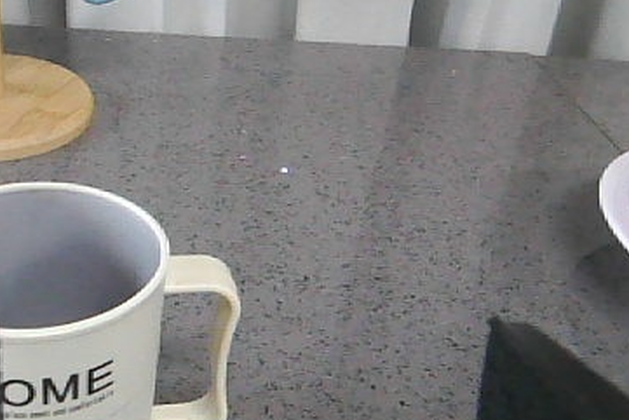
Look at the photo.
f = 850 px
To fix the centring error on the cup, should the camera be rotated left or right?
left
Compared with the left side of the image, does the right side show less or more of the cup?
less
